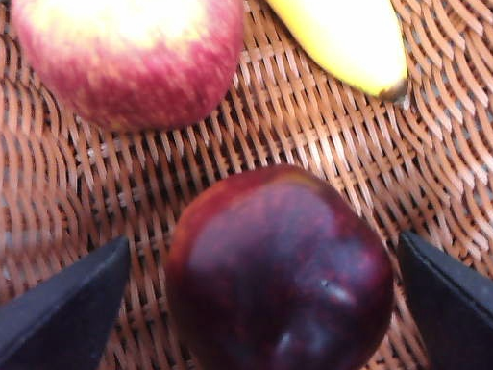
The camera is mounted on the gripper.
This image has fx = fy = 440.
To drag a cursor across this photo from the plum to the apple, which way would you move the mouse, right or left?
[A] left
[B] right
[A]
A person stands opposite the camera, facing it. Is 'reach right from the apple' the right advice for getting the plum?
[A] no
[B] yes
[A]
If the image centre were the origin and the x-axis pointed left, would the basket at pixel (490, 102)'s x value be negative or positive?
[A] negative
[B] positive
[A]
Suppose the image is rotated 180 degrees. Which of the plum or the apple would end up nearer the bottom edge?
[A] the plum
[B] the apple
[B]
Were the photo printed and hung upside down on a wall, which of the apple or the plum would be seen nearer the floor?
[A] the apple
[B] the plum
[A]
